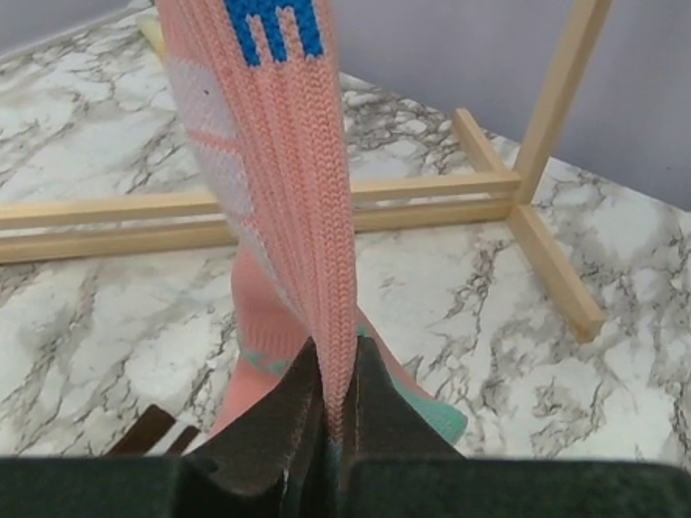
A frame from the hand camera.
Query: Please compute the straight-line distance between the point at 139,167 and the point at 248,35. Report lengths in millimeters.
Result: I'd say 452 mm.
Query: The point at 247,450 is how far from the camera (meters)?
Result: That's 0.081 m.
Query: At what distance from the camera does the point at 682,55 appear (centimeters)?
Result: Roughly 52.1 cm.
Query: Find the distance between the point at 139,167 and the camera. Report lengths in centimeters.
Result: Maybe 51.0 cm.
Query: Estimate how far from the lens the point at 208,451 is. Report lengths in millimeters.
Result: 81 mm or so.
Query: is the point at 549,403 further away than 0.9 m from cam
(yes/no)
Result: no
